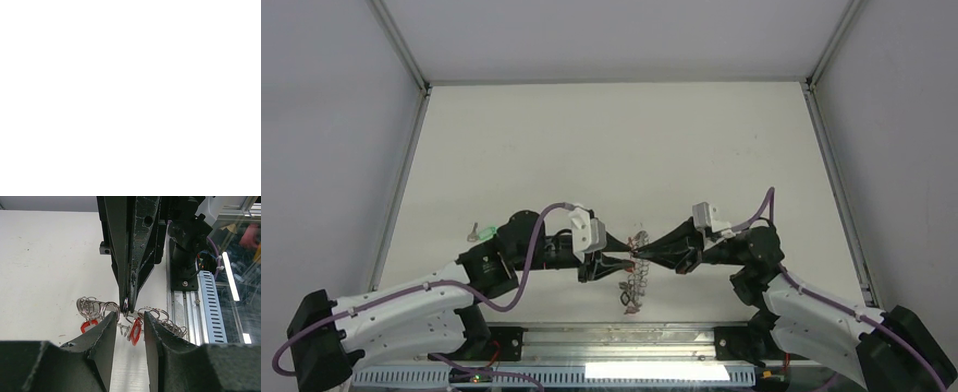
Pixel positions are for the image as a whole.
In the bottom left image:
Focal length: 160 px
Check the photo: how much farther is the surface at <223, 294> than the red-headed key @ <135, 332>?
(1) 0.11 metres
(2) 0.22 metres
(2) 0.22 metres
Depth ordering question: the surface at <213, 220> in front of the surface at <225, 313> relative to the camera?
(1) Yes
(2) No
(1) Yes
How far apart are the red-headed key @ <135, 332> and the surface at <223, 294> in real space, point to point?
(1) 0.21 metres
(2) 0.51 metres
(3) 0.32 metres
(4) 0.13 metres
(3) 0.32 metres
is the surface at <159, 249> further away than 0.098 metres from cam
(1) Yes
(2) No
(1) Yes
